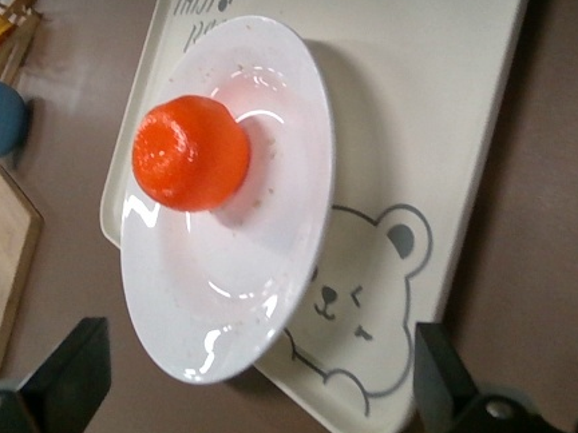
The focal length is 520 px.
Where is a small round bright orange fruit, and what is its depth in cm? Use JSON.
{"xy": [191, 149], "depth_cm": 30.2}
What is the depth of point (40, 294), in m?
0.60
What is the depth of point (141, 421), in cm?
38.2
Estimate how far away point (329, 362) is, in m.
0.26
